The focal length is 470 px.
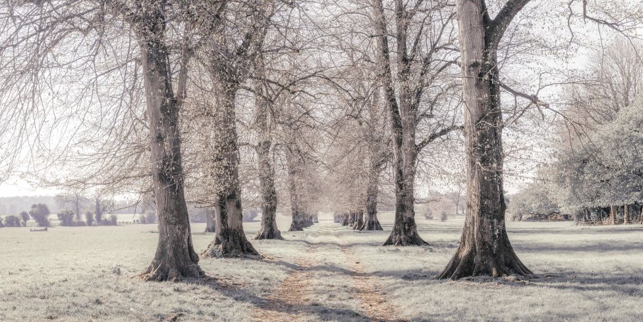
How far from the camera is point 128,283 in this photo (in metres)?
11.5

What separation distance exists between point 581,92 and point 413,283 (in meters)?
27.1

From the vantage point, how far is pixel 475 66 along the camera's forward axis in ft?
38.3

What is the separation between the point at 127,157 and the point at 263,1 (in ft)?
20.5

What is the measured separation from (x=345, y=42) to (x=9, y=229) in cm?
7722

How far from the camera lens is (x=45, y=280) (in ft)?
40.7

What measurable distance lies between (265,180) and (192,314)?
1626cm

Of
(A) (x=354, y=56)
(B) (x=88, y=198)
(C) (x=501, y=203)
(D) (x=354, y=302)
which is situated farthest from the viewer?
(A) (x=354, y=56)

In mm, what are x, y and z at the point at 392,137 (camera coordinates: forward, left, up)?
(23495, -3586, 1172)

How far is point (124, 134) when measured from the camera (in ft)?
45.6

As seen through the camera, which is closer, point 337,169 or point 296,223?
point 337,169

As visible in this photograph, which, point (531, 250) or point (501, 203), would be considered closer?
point (501, 203)

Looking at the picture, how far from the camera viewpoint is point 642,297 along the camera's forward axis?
8568 millimetres

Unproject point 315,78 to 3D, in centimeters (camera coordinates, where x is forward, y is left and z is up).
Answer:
(1586, 21, 277)

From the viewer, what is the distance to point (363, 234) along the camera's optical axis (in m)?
38.6

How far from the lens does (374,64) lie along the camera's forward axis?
19153 mm

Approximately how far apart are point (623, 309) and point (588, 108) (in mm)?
7329

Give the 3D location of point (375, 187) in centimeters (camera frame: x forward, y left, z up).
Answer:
(3138, -360, -179)

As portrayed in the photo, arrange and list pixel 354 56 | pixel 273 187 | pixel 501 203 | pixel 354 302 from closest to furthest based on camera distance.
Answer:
pixel 354 302 < pixel 501 203 < pixel 354 56 < pixel 273 187

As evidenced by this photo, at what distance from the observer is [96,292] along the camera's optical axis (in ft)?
33.6

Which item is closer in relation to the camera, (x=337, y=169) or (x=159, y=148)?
(x=159, y=148)

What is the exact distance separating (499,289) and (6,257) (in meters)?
22.6

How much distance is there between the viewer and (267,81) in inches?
518
